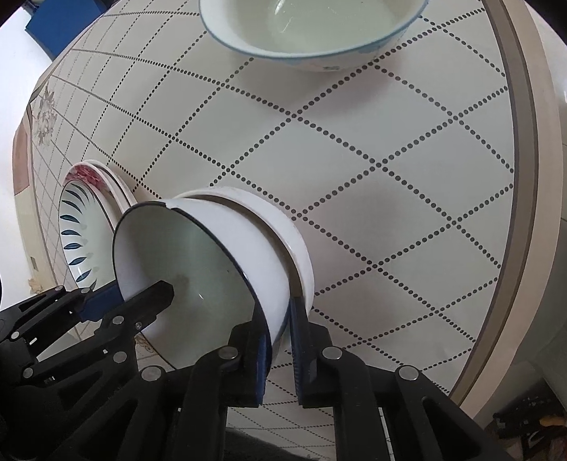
### Let me know the depth of pixel (176, 378). A rough figure will do.
~7 centimetres

### is pixel (369, 328) more distant from the lens than pixel (486, 273)
yes

### How far from pixel (486, 273) is pixel (369, 328)? A rough figure will do.
~10 centimetres

